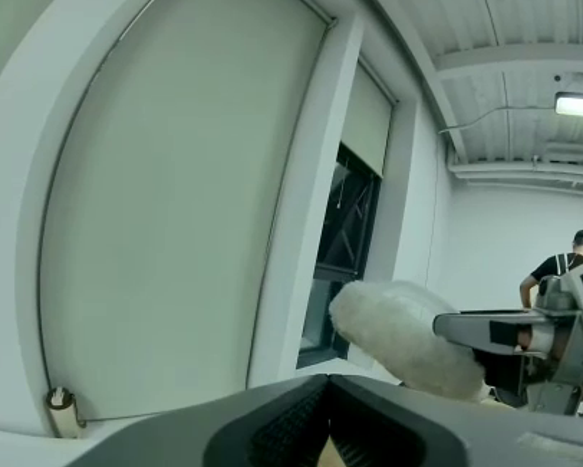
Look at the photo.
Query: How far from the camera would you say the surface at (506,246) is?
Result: 1807 mm
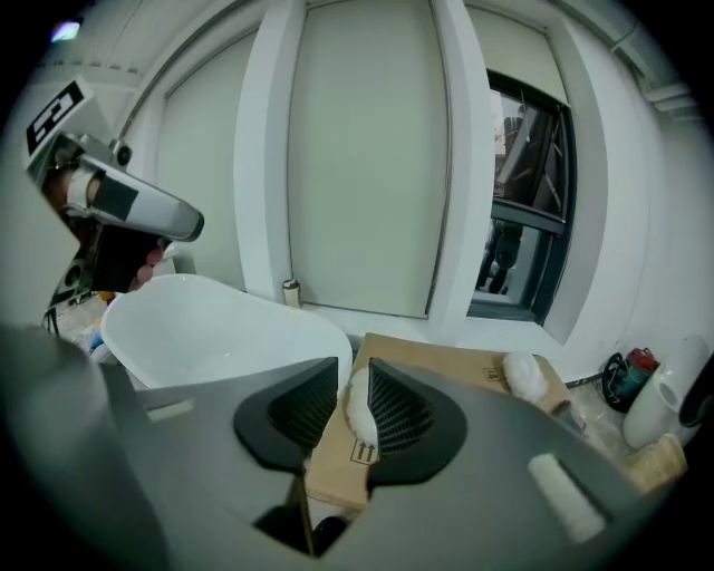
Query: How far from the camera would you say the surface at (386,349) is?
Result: 533 mm
